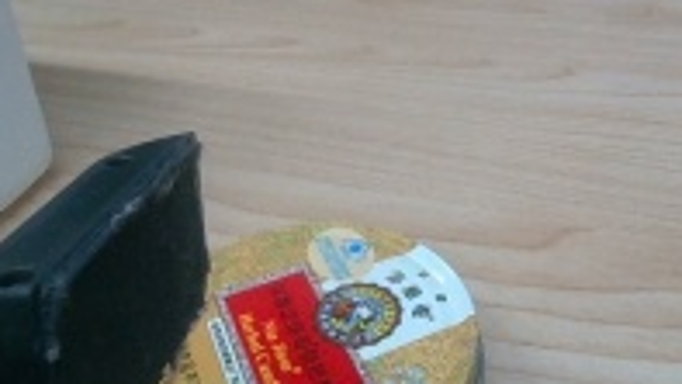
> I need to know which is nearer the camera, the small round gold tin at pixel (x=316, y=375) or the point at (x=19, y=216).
The small round gold tin at pixel (x=316, y=375), I think.
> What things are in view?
A round gold tin with a red and white label, a black object at the left, a whitish object at the upper left, and a pale wood-grain surface
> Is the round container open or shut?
The round container is shut.
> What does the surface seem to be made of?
Light wood or wood-look laminate
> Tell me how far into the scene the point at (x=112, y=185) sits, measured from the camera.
85 mm or so.
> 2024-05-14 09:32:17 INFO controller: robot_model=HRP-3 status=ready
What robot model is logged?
The logged robot model is HRP-3.
